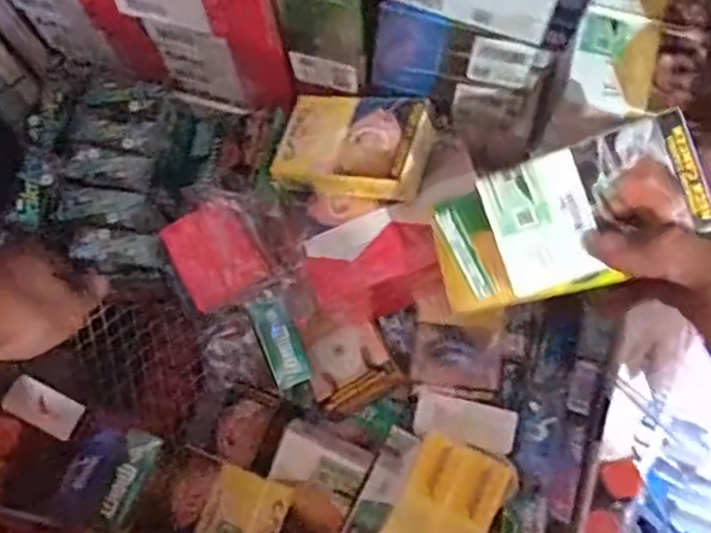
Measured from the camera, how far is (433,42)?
363mm

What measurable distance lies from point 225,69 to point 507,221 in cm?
24.0

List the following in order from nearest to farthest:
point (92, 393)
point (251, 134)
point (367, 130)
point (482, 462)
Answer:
point (482, 462)
point (367, 130)
point (251, 134)
point (92, 393)

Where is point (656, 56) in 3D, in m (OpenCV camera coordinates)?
(0.163, -0.114, 0.380)

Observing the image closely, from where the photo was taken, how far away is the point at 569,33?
1.049ft

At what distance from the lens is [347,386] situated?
42.9 cm

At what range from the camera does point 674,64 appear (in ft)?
1.249

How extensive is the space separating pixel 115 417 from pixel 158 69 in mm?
248

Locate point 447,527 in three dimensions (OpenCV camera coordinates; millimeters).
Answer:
(47, 133, 357)

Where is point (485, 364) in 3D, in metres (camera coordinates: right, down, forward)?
(0.079, 0.060, 0.426)

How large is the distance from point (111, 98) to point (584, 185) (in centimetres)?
30.1

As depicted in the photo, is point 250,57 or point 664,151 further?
point 250,57

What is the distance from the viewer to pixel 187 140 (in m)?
0.509

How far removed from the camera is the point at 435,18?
13.50 inches

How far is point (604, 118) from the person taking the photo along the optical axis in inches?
14.84

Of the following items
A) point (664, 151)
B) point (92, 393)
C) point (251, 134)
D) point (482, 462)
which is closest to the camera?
point (664, 151)

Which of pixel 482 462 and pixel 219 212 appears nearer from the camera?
pixel 482 462

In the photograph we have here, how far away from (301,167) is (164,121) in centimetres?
10.5

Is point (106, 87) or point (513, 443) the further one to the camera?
point (106, 87)

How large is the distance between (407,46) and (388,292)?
0.161 meters

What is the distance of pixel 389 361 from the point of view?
432 mm

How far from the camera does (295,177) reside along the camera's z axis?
42.6 cm

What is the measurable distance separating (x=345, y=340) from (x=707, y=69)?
25.7 cm
